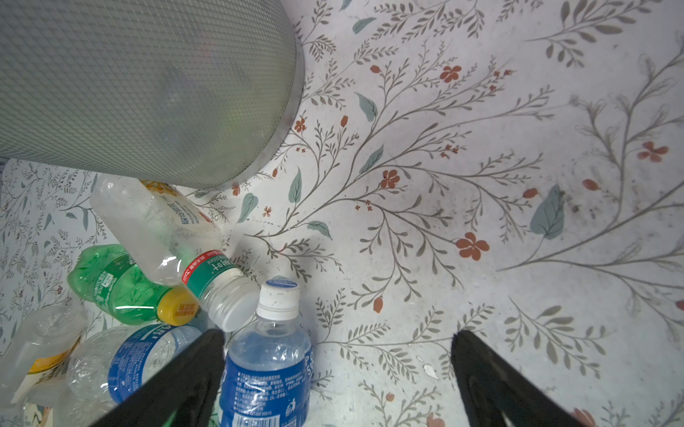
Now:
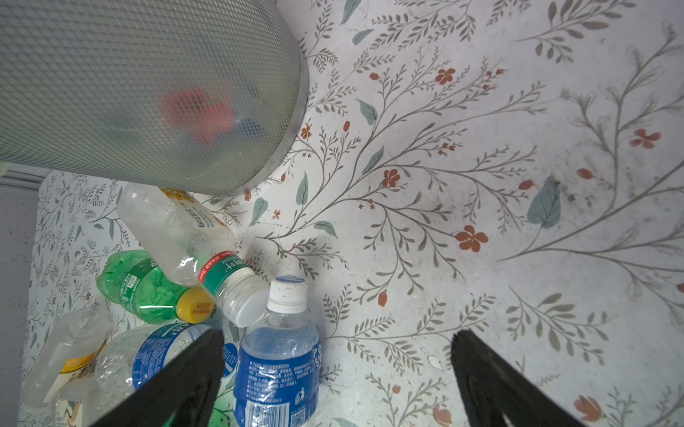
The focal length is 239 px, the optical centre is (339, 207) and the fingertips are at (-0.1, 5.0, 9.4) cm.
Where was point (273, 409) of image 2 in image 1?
[262, 422]
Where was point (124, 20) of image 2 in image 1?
out of view
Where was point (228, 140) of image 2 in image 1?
[217, 132]
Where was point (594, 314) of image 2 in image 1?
[592, 327]
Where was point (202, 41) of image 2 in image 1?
[196, 27]
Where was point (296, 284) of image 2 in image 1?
[288, 289]
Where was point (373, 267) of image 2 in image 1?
[369, 272]
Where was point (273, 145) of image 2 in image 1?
[265, 139]
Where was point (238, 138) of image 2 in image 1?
[228, 130]
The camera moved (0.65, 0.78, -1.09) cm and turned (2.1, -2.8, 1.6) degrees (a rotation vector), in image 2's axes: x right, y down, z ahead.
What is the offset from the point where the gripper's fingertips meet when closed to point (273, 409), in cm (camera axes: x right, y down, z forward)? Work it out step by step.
In image 1: (262, 422)
Lens distortion: small
With the camera's turn undone = (262, 422) rotated by (-2.1, 2.8, -1.6) degrees = (279, 437)
Disparity in y = 437 - 409 = 28 px
Pixels from centre = 437 - 207 = 230 px
Depth = (focal length × move down - pixels from centre × move ahead) / disparity = (239 × 0.78 - 230 × (-1.09)) / 28 = (186.42 - (-250.7)) / 28 = 437.12 / 28 = 15.6 cm
Right of the camera ≈ -4.3 cm
Down from the camera ≈ 12.4 cm
From the fingertips = (right, down, depth) - fingertips = (-4.3, 12.4, 15.6) - (-0.1, 5.0, 9.4) = (-4.2, 7.4, 6.2) cm
Between the fingers? no
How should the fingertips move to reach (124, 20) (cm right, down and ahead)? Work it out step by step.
In image 1: out of view, so can't triangulate
Depth by eye ≈ 12.3 cm
Right of the camera ≈ -11.1 cm
Down from the camera ≈ -9.1 cm
From the fingertips = (right, down, depth) - fingertips = (-11.1, -9.1, 12.3) - (-0.1, 5.0, 9.4) = (-11.0, -14.1, 2.9) cm
Between the fingers? no
